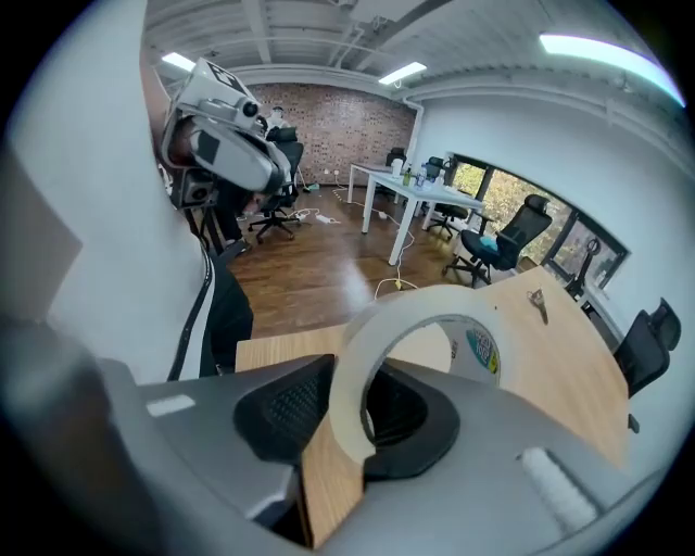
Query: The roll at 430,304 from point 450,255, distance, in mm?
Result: Around 2262 millimeters.
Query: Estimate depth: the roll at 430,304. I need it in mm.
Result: It's about 80 millimeters away.
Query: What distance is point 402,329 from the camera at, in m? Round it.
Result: Its depth is about 0.08 meters.
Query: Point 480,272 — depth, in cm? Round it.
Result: I'd say 146 centimeters.
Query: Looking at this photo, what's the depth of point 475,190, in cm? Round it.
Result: Point 475,190 sits about 247 centimeters away.
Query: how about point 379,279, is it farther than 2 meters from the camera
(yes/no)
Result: No
